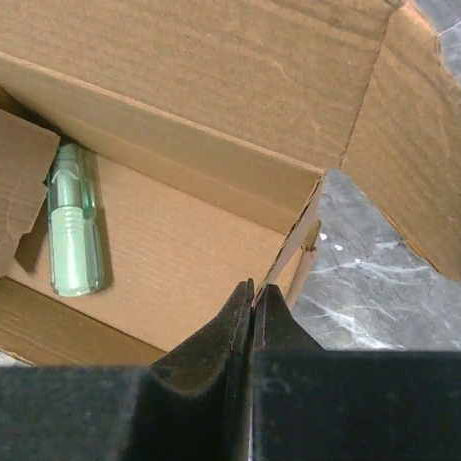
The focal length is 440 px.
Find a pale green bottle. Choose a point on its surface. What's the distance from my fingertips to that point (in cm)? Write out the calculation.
Where the fingertips would meet: at (260, 292), depth ≈ 14.9 cm
Pale green bottle: at (73, 222), depth ≈ 23.2 cm
Ahead = object depth - fingertip depth = 23.2 - 14.9 = 8.3 cm
Right of the fingertips ≈ -10.3 cm
Down from the fingertips ≈ -2.7 cm
Distance = sqrt(ahead^2 + right^2 + down^2) = sqrt(8.3^2 + (-10.3)^2 + (-2.7)^2) = 13.5 cm
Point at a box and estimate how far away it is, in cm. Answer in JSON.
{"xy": [226, 97], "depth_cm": 9.1}
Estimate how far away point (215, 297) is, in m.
0.245
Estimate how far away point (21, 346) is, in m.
0.212
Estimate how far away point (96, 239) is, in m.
0.241
